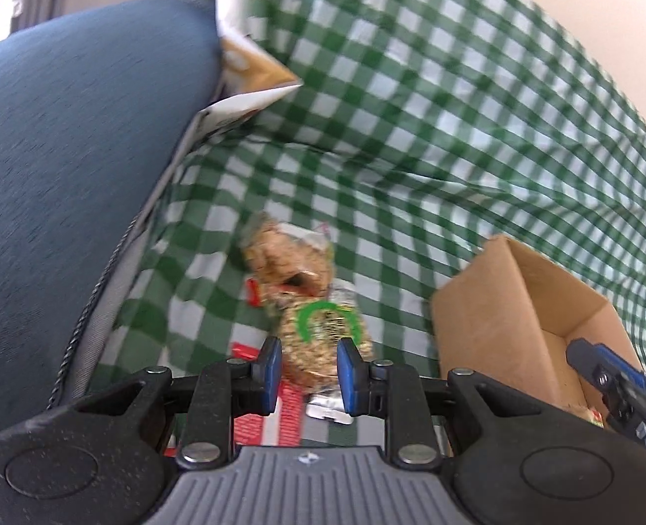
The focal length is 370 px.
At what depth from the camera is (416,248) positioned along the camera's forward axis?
51.3 centimetres

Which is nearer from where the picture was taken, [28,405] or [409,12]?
[28,405]

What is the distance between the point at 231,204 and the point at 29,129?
25.0 cm

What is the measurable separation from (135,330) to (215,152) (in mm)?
273

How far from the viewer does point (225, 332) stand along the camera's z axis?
0.955 feet

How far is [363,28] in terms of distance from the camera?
0.414 metres

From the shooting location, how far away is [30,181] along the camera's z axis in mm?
126

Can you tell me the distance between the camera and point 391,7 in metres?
0.414

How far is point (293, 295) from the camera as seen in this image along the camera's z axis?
33.4 centimetres

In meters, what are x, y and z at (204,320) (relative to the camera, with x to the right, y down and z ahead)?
(-0.096, 0.048, 0.286)

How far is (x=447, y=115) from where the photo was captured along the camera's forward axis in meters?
0.501

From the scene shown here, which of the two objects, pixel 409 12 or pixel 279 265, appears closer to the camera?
pixel 279 265

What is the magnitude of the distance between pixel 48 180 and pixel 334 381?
0.776ft

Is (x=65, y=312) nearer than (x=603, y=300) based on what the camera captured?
Yes

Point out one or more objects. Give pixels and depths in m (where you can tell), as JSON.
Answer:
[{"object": "clear snack packet", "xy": [321, 338]}, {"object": "red wrapper", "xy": [291, 416], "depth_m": 0.261}]

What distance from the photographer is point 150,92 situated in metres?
0.241

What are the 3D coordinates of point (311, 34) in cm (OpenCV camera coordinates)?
(-1.3, -29.7, 41.1)

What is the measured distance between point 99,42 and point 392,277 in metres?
0.396
